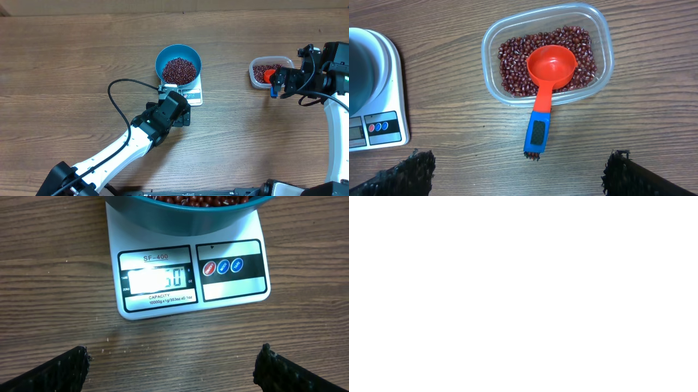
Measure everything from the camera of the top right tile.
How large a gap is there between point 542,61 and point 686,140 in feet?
0.761

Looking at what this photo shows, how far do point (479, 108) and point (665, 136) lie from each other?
28.6 centimetres

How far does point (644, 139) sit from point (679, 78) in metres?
0.102

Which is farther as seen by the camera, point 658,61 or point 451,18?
point 451,18

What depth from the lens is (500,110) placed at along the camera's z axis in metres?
0.297

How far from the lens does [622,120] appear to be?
26.4 centimetres

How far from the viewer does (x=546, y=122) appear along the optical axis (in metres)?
0.194

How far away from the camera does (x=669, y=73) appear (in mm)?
257

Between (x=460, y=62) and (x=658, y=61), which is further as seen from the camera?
(x=460, y=62)

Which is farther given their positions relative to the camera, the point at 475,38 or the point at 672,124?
the point at 475,38

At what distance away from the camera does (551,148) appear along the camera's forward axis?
0.279 metres

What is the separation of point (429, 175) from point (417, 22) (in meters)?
0.342

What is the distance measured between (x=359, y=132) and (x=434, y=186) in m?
0.170

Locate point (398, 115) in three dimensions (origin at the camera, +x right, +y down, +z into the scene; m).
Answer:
(-0.216, 0.033, 0.307)

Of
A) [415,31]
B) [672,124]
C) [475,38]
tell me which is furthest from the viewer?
[415,31]

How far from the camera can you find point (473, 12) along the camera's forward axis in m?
0.317

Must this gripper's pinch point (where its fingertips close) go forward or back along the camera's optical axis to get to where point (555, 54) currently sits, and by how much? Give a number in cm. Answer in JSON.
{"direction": "forward", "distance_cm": 16.0}

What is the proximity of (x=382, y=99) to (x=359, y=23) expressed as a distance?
7.13 inches

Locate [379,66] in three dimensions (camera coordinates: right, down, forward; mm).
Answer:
(-241, -51, 296)

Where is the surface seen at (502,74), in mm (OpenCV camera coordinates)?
(-29, -33, 263)

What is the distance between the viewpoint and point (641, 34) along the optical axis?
0.267 m

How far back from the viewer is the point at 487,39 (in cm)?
22.8

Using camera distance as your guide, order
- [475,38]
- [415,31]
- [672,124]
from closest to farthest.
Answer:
[672,124], [475,38], [415,31]

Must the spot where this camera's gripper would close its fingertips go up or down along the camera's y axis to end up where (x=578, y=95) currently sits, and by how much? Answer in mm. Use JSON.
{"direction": "up", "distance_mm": 37}

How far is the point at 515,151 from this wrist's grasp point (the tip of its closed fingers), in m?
0.202

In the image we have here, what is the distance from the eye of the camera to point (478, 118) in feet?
0.995

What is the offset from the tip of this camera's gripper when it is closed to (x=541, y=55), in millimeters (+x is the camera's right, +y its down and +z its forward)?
(29, -95, 161)
